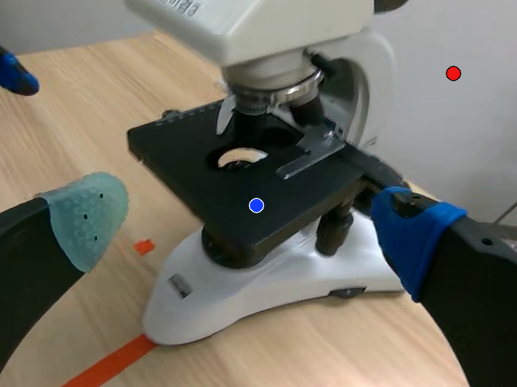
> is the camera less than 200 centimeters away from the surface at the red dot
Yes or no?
yes
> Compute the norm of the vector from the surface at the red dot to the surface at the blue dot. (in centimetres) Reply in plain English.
The estimated distance from the surface at the blue dot to the surface at the red dot is 116.0 centimeters.
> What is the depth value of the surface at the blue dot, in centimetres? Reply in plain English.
The distance from the camera to the surface at the blue dot is 21.9 centimeters.
